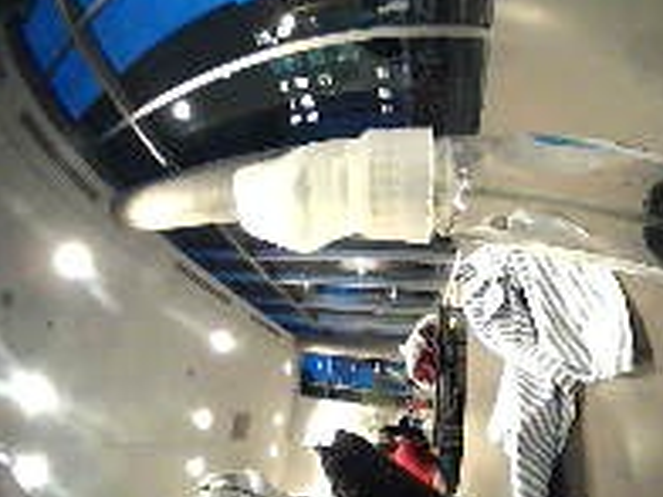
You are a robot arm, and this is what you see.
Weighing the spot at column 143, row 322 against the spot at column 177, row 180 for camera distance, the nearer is the spot at column 177, row 180.
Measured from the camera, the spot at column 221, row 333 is 14.5 feet away.
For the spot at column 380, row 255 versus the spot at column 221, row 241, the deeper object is the spot at column 221, row 241.
